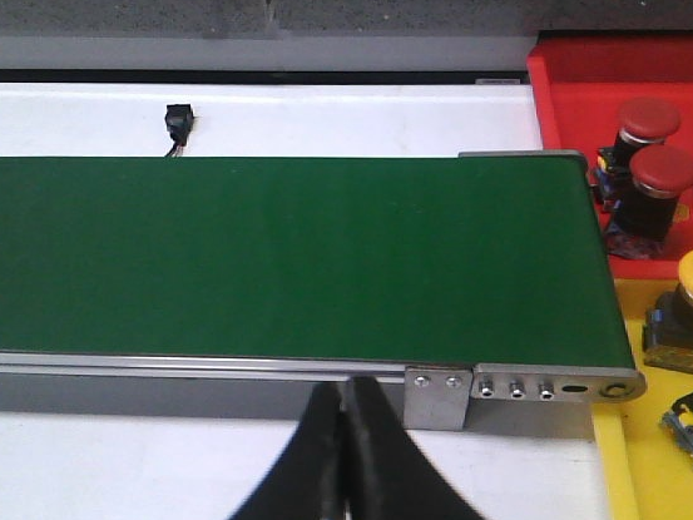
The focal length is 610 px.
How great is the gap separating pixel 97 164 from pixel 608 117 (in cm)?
39.2

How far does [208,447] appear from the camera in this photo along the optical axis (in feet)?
1.16

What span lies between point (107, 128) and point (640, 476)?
476mm

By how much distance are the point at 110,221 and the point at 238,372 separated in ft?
0.43

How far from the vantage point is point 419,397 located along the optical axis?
31.8 centimetres

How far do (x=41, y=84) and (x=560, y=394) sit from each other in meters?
0.53

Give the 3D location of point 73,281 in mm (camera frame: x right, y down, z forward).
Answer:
(-151, 12, 342)

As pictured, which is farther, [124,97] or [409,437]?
[124,97]

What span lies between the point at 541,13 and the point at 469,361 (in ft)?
1.03

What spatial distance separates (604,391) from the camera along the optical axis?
0.30 metres

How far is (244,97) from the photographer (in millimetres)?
551

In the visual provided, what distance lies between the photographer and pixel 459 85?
0.54m

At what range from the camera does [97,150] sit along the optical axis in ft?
1.69

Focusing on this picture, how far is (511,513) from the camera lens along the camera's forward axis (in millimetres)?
319

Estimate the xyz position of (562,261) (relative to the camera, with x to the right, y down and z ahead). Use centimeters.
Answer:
(11.6, 0.1, 33.1)

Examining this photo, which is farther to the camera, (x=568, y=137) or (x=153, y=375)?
(x=568, y=137)

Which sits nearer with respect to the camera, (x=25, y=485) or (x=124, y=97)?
(x=25, y=485)

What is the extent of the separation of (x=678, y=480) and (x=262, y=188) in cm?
28.0

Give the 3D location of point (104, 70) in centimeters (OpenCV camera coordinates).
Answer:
(-22.7, -17.7, 58.1)

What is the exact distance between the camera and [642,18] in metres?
0.47

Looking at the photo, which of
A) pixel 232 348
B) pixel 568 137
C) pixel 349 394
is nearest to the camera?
pixel 349 394

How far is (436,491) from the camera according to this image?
2.99 inches

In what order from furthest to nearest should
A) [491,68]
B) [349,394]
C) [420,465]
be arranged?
[491,68], [349,394], [420,465]
